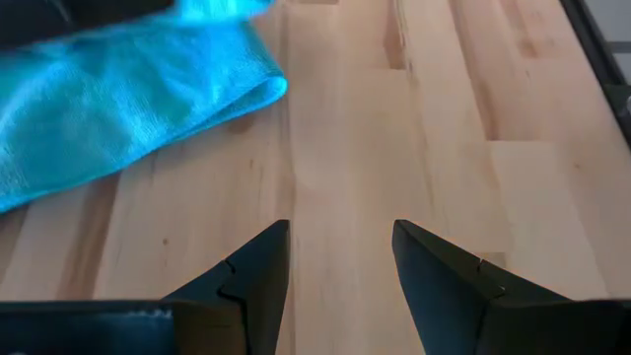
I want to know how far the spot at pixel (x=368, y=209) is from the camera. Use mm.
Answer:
approx. 183 millimetres
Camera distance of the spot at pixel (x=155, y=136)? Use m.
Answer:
approx. 0.178 metres
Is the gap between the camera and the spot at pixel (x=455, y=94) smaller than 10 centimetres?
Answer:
no
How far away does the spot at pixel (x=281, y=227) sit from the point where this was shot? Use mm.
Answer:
approx. 98 millimetres
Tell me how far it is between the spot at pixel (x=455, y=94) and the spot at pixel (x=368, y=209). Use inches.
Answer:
approx. 4.2 inches
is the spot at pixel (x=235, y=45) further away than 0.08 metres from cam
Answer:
yes
